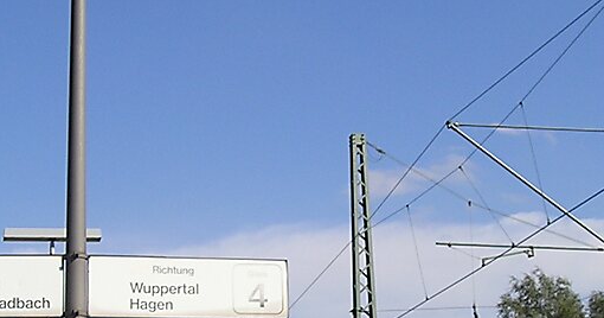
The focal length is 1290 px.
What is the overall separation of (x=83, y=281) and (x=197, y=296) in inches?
46.1

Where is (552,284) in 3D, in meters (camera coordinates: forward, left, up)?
(74.69, -14.62, -7.29)

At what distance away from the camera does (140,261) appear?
35.4ft

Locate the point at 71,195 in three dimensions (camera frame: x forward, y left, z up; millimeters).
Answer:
(10179, 1812, -287)

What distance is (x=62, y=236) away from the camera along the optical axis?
1102 cm

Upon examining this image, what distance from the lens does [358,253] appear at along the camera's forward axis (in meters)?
25.8

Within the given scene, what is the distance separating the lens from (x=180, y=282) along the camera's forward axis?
35.6 ft

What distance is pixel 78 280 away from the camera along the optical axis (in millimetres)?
10060

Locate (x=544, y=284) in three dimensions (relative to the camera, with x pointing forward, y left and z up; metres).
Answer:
(74.89, -14.17, -7.31)

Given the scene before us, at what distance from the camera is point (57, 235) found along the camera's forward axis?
36.3ft

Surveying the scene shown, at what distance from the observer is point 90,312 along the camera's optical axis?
10.5m

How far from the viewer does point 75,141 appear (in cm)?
1034

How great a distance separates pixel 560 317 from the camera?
73.0 meters
